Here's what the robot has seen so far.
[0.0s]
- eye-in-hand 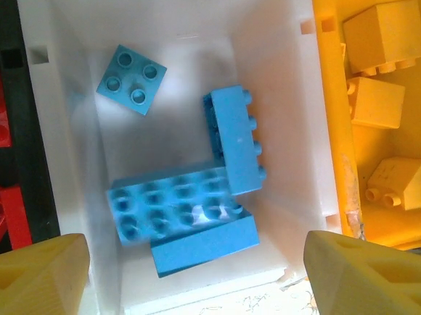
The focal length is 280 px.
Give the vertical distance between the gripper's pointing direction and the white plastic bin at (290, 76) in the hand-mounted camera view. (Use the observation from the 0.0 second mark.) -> 1.6 in up.
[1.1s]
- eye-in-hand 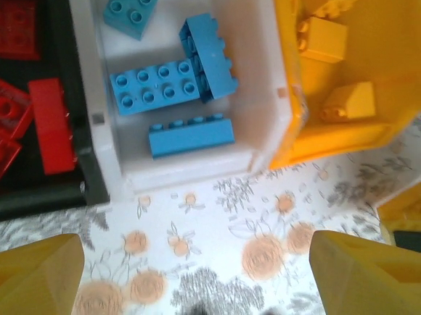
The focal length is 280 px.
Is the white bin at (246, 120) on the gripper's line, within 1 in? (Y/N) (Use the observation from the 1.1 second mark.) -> N.
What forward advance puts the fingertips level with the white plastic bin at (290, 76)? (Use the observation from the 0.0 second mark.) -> Approx. 2.6 in.
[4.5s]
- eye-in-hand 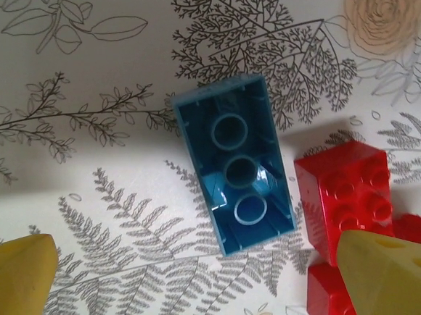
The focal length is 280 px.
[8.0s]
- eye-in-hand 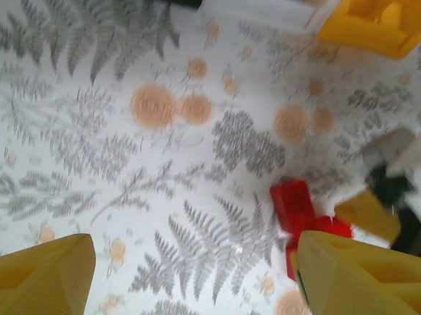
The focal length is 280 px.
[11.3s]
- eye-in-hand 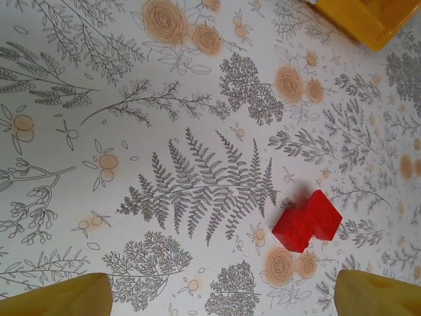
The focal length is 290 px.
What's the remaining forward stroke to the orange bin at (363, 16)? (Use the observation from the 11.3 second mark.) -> Approx. 12.2 in.
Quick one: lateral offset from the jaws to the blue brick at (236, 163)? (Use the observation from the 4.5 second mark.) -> 0.6 in to the right.
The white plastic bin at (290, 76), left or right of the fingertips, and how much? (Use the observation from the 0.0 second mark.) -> 1.8 in to the right.
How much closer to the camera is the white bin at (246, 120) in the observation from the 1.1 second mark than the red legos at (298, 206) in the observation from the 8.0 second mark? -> 2.3 in.
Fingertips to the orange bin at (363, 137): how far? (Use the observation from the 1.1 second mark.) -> Approx. 8.0 in.
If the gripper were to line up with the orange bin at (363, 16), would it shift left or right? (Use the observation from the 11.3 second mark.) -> Right.
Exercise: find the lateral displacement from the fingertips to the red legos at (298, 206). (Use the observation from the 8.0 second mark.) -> 4.0 in to the right.
